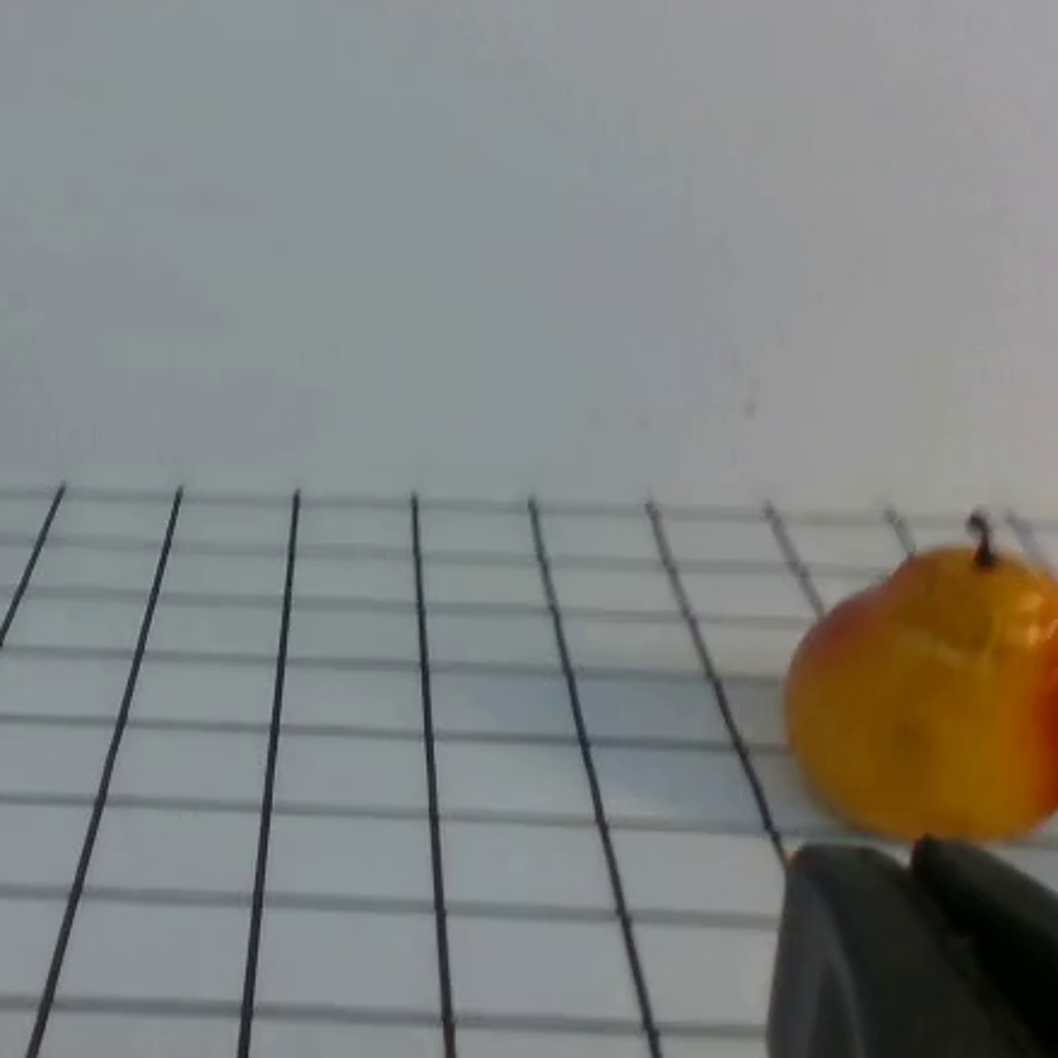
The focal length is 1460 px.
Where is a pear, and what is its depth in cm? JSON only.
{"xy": [943, 695], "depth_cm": 36.2}
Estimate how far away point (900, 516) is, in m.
0.536
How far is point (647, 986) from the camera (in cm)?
33.2
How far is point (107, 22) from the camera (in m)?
0.445
